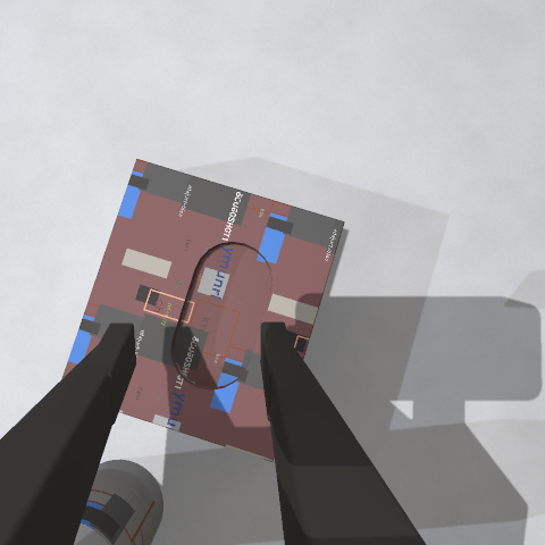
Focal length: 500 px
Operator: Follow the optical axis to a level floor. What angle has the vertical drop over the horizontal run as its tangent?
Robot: 85°.
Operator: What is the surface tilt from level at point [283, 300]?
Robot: 0°.
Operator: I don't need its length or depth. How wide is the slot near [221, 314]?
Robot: 0.034 metres.
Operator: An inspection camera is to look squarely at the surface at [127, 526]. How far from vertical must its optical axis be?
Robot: 90°.
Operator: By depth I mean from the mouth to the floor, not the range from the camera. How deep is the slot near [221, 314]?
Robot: 0.009 metres.
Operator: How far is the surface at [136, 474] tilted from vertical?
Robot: 0°.
